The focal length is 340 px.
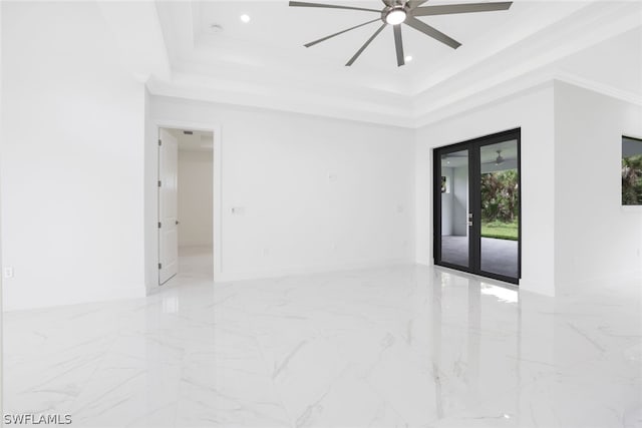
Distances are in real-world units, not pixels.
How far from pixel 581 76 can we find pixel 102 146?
5.95 m

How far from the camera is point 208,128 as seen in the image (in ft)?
16.3

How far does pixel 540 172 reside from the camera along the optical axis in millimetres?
4438

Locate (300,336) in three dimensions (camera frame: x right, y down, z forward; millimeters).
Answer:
(-189, 1127, 3117)

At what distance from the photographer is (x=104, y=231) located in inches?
161

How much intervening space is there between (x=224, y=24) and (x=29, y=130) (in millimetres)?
2485

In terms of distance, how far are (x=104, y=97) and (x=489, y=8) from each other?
4.20 meters

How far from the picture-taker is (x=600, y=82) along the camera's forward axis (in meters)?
4.47

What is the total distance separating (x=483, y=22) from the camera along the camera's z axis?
389 centimetres

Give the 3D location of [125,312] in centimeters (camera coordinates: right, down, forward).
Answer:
(-213, 107, 370)

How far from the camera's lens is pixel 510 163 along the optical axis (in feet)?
16.4

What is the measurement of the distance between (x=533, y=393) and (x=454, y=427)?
2.29 ft

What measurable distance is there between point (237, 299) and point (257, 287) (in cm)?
58

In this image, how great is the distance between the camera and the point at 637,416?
6.66ft

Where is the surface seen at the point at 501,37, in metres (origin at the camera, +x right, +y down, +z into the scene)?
(2.18, -2.14, 4.11)

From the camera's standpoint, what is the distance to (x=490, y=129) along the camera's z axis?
16.6 feet

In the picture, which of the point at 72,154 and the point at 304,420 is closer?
the point at 304,420

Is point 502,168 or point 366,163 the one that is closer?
point 502,168

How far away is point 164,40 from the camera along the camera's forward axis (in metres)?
3.50

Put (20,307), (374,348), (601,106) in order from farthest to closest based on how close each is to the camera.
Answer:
(601,106), (20,307), (374,348)

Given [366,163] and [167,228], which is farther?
[366,163]

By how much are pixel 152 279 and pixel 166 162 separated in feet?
5.57

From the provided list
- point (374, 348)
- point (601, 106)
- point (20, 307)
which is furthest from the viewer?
point (601, 106)
